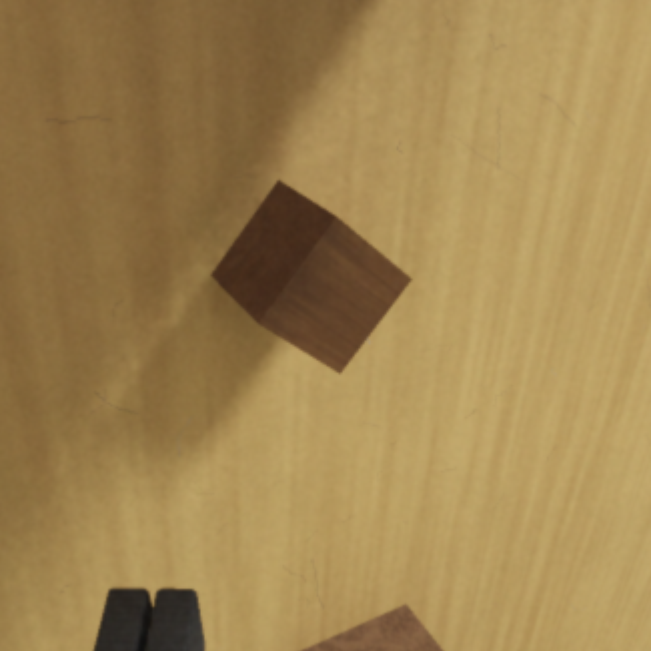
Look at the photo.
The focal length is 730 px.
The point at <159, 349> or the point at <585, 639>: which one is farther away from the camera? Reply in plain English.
It would be the point at <585, 639>.

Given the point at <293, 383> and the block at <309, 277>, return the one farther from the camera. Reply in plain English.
The more distant is the point at <293, 383>.

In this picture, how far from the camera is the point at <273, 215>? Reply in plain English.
Looks like 13.4 cm.

